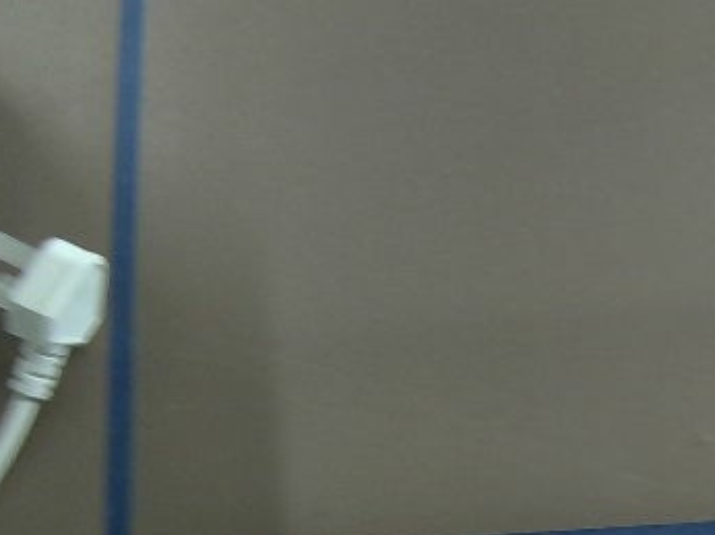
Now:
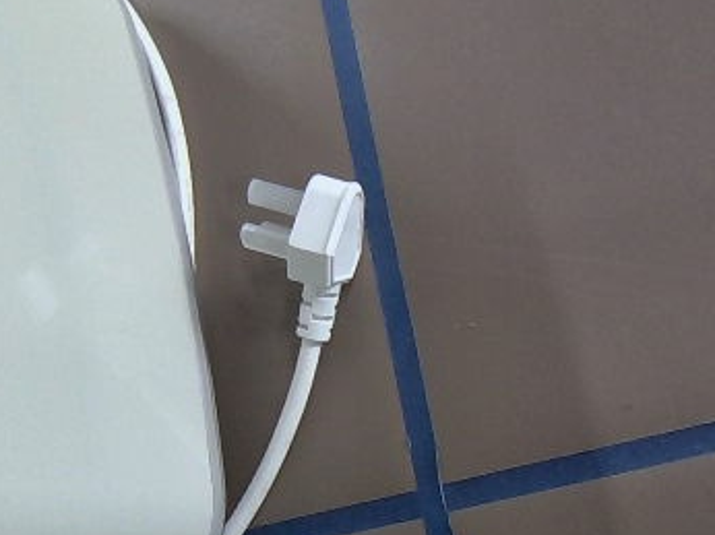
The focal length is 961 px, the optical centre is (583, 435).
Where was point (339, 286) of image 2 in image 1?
[66, 348]
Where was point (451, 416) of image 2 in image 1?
[152, 493]
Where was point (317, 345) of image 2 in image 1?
[30, 401]
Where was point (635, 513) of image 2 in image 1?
out of view
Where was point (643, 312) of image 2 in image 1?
[352, 427]
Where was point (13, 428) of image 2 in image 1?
out of view
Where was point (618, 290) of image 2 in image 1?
[334, 401]
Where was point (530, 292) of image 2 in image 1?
[252, 388]
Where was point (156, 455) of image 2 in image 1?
out of view
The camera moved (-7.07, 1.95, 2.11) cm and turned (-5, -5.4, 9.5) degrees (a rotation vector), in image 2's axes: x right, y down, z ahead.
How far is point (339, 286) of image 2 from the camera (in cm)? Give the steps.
In image 1: (66, 348)
Lens distortion: small
Without the rotation = (66, 348) rotated by (5, 5.4, -9.5) degrees = (160, 345)
Parallax in x = 160 − 339 = -179 px
Pixels from centre = 160 − 583 = -423 px
Depth = (focal length × move right − pixels from centre × move ahead) / parallax = (961 × (-7.07) − (-423) × 2.11) / (-179) = (-6794.27 − (-892.53)) / (-179) = -5901.74 / (-179) = 33.0 cm
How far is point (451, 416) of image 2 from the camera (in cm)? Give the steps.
In image 1: (152, 493)
Lens distortion: small
Without the rotation = (152, 493) rotated by (5, 5.4, -9.5) degrees = (266, 469)
Parallax in x = 266 − 451 = -185 px
Pixels from centre = 266 − 583 = -317 px
Depth = (focal length × move right − pixels from centre × move ahead) / parallax = (961 × (-7.07) − (-317) × 2.11) / (-185) = (-6794.27 − (-668.87)) / (-185) = -6125.4 / (-185) = 33.1 cm
